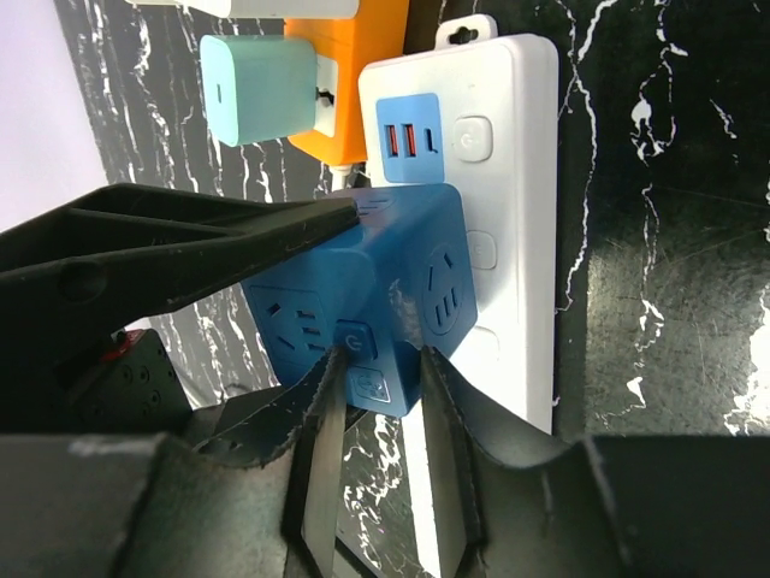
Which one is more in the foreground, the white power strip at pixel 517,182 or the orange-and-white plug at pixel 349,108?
The white power strip.
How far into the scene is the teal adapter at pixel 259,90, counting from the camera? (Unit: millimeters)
About 194 mm.
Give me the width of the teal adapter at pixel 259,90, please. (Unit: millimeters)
About 48 mm.
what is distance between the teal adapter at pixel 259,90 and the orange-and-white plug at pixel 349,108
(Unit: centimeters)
About 3.9 cm.
